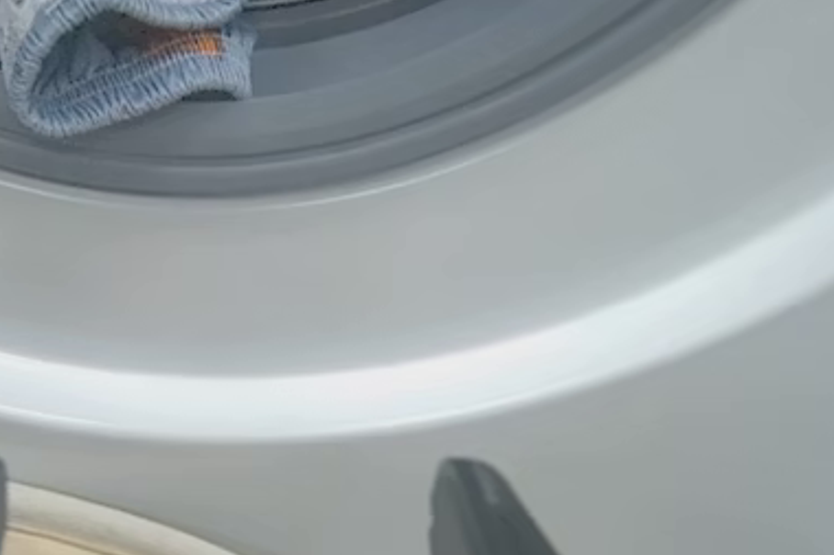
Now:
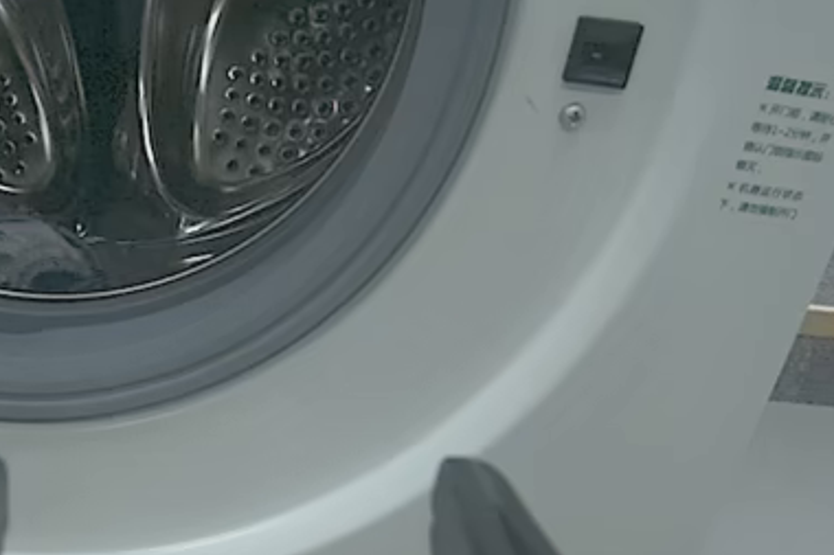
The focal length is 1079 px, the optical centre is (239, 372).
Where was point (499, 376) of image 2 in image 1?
[832, 199]
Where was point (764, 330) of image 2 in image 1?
out of view
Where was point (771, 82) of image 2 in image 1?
out of view
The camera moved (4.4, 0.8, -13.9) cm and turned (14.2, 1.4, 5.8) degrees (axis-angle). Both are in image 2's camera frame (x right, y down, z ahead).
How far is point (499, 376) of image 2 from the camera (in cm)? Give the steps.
Match in image 1: (832, 199)
Lens distortion: too large to triangulate
Depth ≈ 42.6 cm
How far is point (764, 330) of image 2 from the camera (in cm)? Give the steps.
Match in image 1: out of view, so can't triangulate
Depth ≈ 40.0 cm
